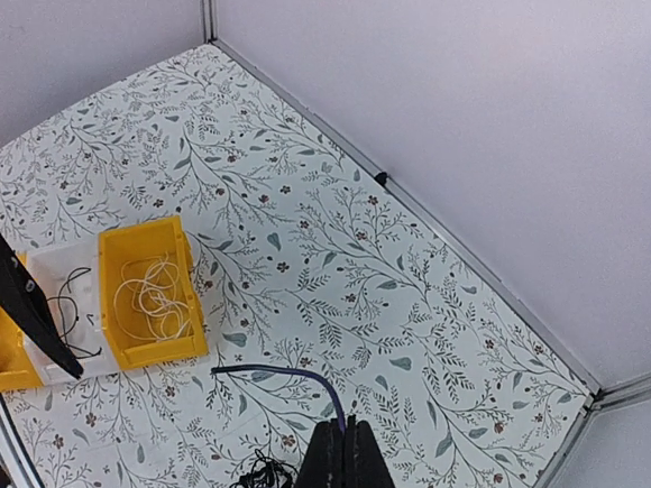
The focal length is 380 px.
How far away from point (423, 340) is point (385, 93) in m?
0.38

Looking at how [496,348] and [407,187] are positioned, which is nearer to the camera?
[496,348]

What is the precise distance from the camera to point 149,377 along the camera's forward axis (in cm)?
44.8

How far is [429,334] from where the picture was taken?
52.4 centimetres

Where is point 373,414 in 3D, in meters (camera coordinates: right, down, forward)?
(0.060, 0.220, 0.459)

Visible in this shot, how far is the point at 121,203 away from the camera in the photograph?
576 millimetres

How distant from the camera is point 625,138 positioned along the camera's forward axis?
0.32 meters

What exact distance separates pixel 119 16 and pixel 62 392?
2.509 ft

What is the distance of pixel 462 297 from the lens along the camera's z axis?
559 millimetres

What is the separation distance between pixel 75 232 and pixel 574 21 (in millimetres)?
743

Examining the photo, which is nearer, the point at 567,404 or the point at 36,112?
the point at 567,404

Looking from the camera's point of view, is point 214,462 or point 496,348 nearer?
point 214,462

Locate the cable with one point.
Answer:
(281,369)

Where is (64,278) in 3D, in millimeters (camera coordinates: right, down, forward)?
(-400, 54, 492)

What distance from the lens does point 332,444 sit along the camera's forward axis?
0.08 metres

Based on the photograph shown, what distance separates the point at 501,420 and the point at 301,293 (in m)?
0.34

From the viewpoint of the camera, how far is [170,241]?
0.51 metres

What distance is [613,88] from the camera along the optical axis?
11.80 inches
